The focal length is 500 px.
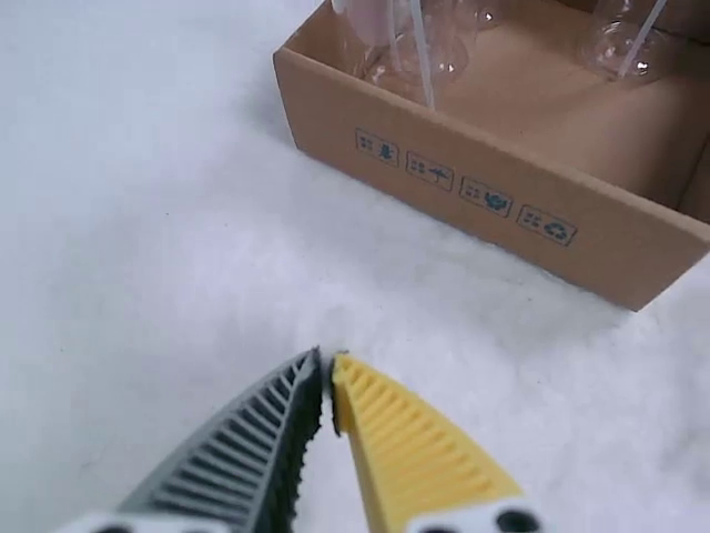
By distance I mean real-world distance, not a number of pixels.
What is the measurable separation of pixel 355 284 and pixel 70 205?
0.411 ft

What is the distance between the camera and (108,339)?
0.181 meters

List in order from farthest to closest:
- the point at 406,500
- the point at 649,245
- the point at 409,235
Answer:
1. the point at 409,235
2. the point at 649,245
3. the point at 406,500

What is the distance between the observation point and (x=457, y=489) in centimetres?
8.5

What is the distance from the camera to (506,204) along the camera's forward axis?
164 millimetres

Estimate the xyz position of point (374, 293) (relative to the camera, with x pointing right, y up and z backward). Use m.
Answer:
(0.007, -0.010, -0.184)

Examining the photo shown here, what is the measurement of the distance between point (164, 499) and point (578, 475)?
0.409 ft

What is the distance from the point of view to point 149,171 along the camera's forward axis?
8.52 inches

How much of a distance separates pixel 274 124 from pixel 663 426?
0.188 metres

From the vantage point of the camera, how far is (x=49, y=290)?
191 mm

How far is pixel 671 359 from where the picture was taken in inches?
6.60

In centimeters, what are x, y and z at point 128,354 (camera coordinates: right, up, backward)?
(-8.0, -3.1, -17.8)

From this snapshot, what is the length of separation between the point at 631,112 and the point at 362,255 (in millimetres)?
134

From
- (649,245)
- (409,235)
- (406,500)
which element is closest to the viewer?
(406,500)

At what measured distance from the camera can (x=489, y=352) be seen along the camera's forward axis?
0.563 feet

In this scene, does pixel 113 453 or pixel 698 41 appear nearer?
pixel 113 453

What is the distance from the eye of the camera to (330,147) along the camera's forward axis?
0.642 ft

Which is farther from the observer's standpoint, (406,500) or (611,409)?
(611,409)

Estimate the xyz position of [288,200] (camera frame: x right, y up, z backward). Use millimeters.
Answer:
(-27, 27, -205)

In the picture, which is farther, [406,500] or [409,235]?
[409,235]

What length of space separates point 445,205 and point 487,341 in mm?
51

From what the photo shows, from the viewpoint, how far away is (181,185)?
0.694 ft
